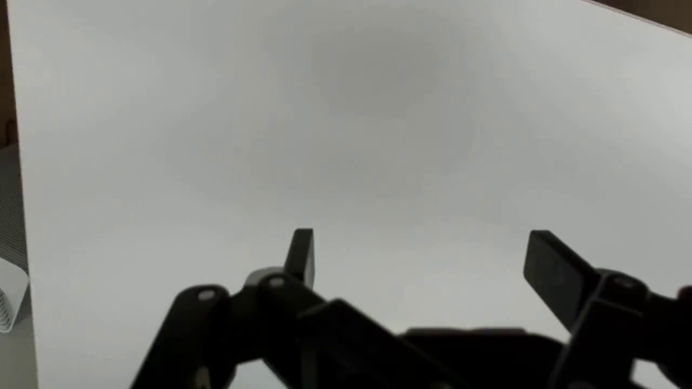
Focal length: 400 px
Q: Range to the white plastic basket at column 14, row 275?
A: 88.0 cm
